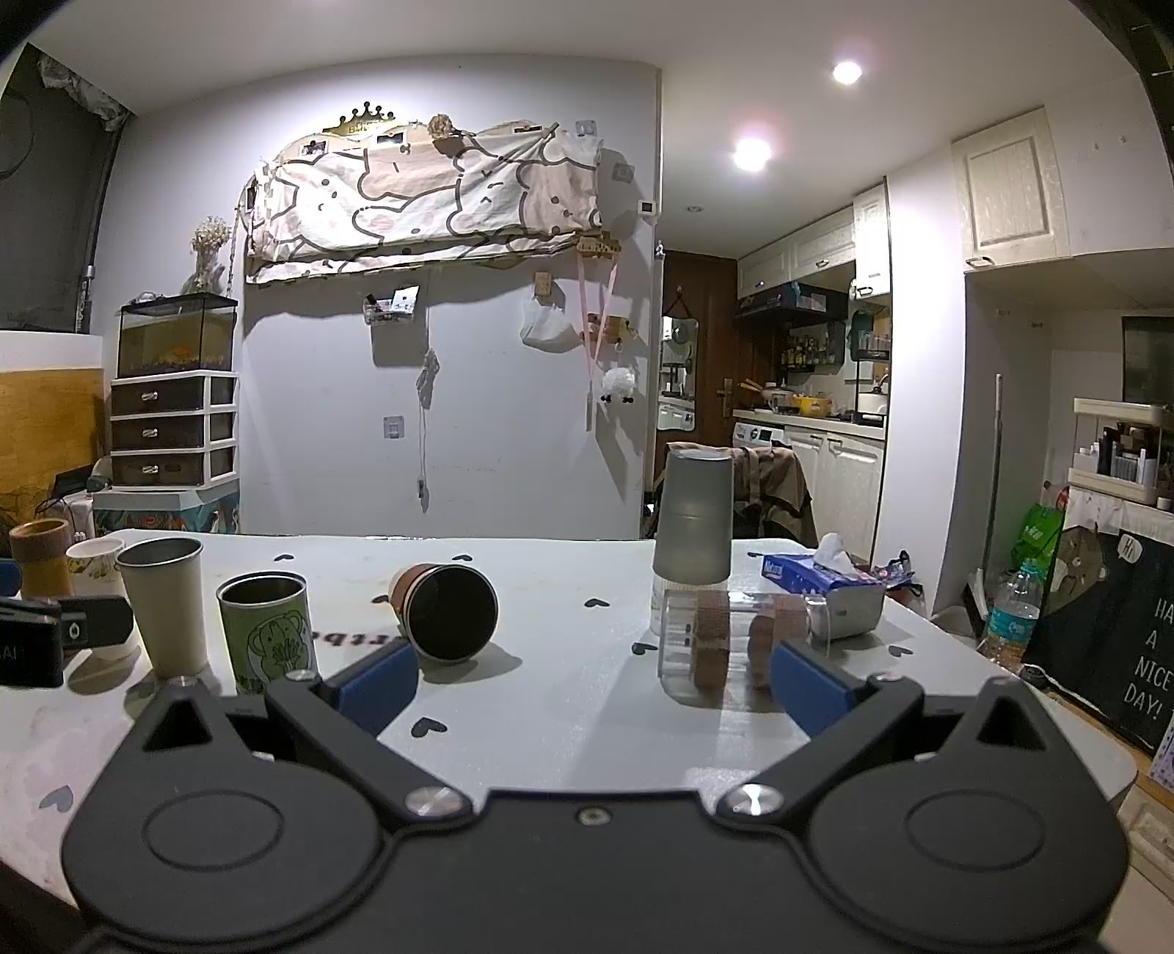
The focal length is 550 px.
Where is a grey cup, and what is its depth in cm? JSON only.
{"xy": [694, 525], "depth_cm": 47.2}
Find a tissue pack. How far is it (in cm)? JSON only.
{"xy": [822, 573], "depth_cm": 49.7}
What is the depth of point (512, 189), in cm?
119.1
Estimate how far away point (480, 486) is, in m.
1.372
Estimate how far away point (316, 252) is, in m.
1.136
